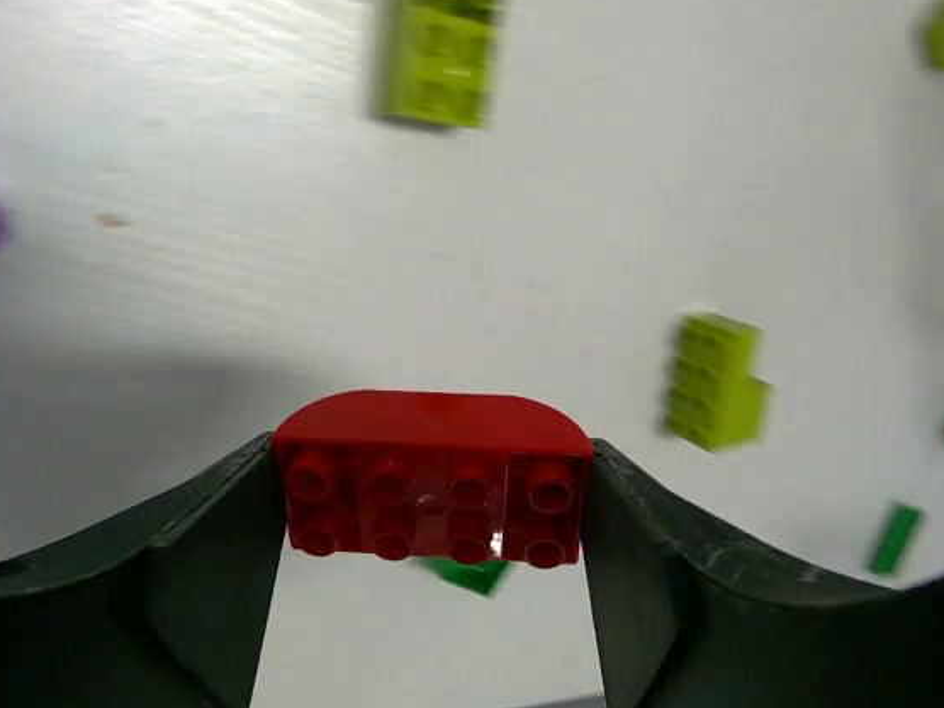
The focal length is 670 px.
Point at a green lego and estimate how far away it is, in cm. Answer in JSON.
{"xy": [449, 14], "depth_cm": 20.5}
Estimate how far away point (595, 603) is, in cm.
12.8
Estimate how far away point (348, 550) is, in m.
0.143
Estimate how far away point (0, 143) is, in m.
0.173
